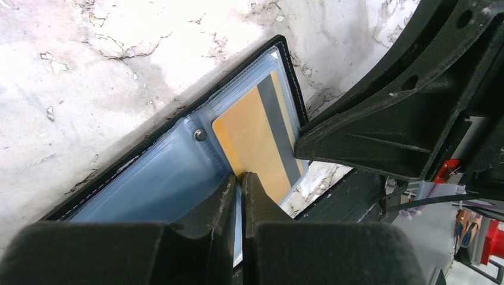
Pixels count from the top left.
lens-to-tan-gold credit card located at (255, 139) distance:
155 mm
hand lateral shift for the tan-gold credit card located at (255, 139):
8 mm right
